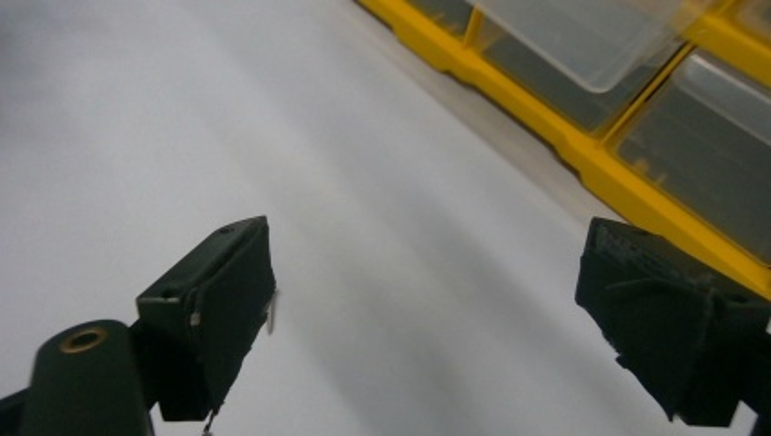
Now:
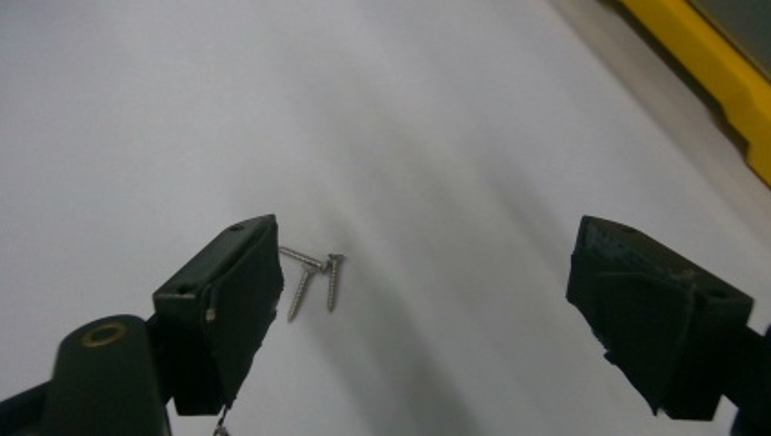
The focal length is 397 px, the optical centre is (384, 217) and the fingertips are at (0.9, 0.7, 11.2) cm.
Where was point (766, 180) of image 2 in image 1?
[598, 195]
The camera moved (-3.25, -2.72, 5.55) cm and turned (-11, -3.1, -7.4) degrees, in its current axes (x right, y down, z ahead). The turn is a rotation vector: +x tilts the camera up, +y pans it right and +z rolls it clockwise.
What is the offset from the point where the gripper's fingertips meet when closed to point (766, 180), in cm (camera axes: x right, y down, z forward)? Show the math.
Match in image 1: (598, 195)
Lens distortion: small
Without the rotation = (598, 195) rotated by (11, 3.1, 7.4) degrees = (638, 146)
Disparity in x = 638 - 766 = -128 px
Pixels from centre = 638 - 384 = 254 px
Depth = (focal length × move right - pixels from centre × move ahead) / disparity = (397 × (-3.25) - 254 × 5.55) / (-128) = (-1290.25 - 1409.7) / (-128) = -2699.95 / (-128) = 21.1 cm
Right of the camera ≈ 20.5 cm
Down from the camera ≈ -2.0 cm
From the fingertips = (right, down, depth) - fingertips = (20.5, -2.0, 21.1) - (0.9, 0.7, 11.2) = (19.6, -2.7, 9.9) cm
Between the fingers? no
